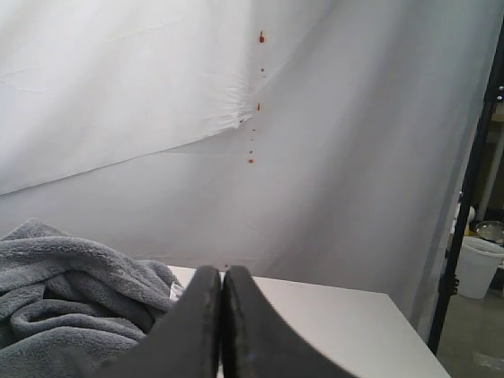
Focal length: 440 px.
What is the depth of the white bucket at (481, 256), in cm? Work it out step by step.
Actual span ≈ 34.2 cm
Edges: (472, 297), (485, 241)
Span in the image = √((485 - 472)² + (297 - 241)²) = 57 px
Depth = focal length × actual span / span in the image = 440 × 34.2 / 57 = 264.0 cm
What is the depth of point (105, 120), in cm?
93.2
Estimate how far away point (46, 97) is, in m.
0.914
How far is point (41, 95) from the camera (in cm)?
91.4
